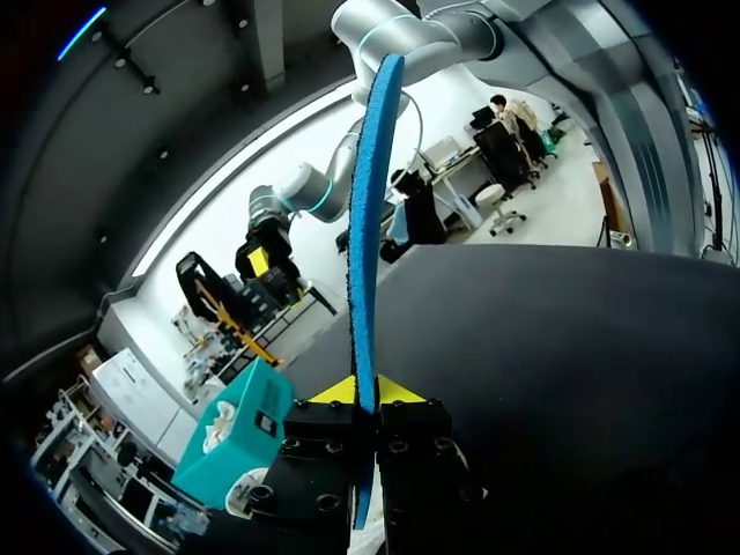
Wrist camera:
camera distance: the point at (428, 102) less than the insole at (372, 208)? No.
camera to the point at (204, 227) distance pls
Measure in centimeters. 266 cm.
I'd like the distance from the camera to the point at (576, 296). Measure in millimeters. 251 mm.
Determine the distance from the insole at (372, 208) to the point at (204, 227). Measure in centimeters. 347 cm.
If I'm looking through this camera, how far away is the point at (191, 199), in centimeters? 225 cm.
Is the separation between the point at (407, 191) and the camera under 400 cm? Yes.
